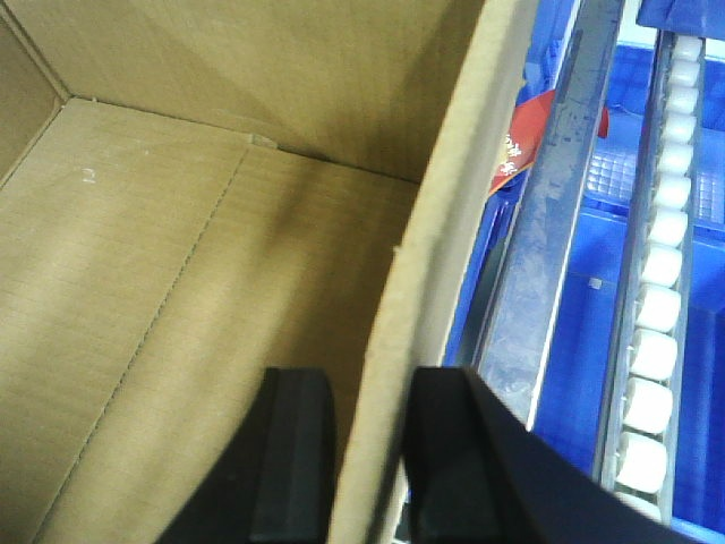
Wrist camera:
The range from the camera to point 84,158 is 14.1in.
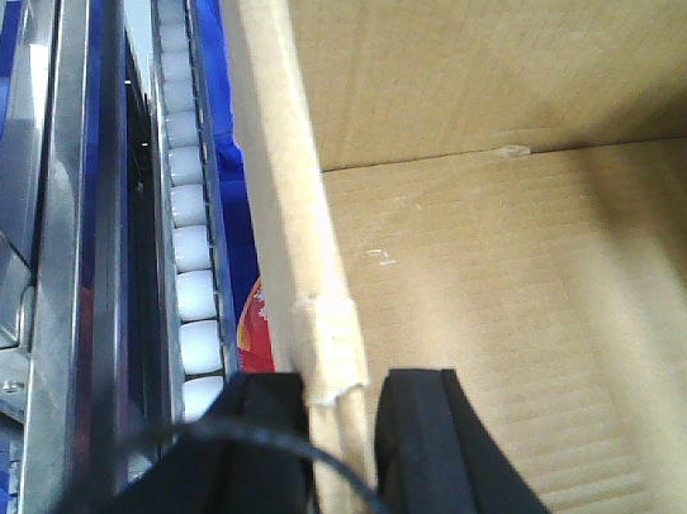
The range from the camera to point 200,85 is 20.1in.
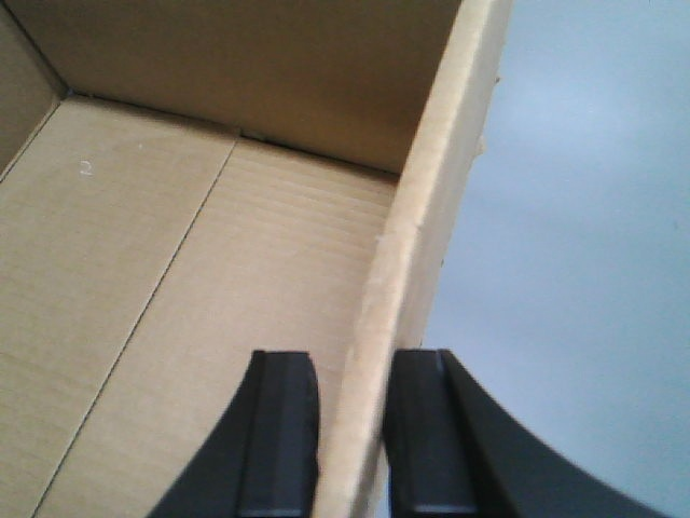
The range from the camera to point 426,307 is 7.1in.
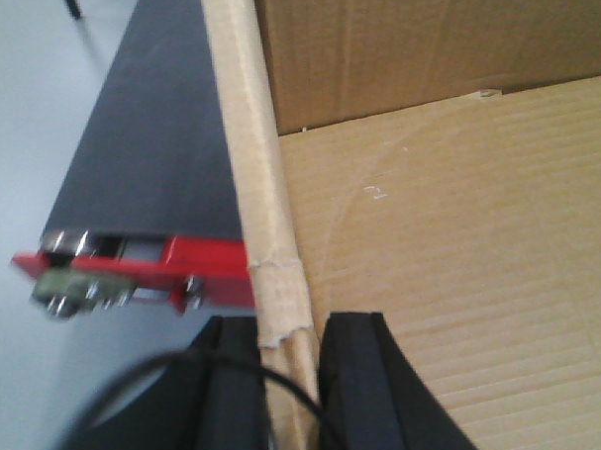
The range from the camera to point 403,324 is 11.0in.
